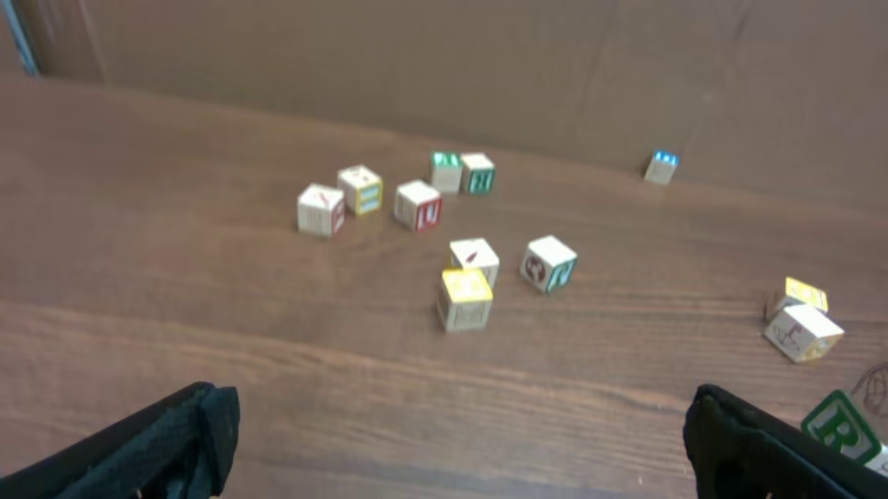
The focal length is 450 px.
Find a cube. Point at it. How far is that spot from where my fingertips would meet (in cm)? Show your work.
Where the fingertips would meet: at (440, 410), depth ~ 9.5 cm
Cube: at (550, 258), depth ~ 35.3 cm
Ahead = object depth - fingertip depth = 35.3 - 9.5 = 25.8 cm
Right of the fingertips ~ 8.3 cm
Down from the fingertips ~ -2.8 cm
Total distance = sqrt(ahead**2 + right**2 + down**2) = sqrt(25.8**2 + 8.3**2 + (-2.8)**2) = 27.2 cm
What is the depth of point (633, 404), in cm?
28.7
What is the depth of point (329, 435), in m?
0.240
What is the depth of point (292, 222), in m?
0.393
